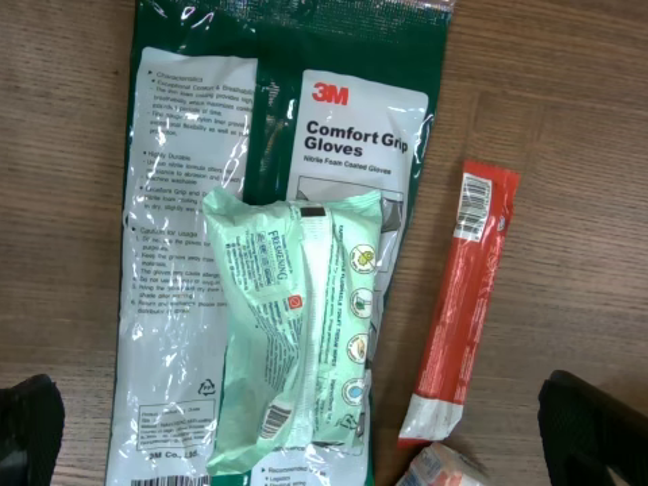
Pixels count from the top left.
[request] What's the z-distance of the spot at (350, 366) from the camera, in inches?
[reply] About 7 in from the camera.
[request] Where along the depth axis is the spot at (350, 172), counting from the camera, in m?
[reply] That's 0.20 m.
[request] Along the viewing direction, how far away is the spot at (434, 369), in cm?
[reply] Its depth is about 22 cm.
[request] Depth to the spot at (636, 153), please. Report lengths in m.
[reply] The camera is 0.24 m from the spot at (636, 153).
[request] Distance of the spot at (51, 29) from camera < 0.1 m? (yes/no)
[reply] No
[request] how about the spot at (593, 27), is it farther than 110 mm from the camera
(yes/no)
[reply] Yes
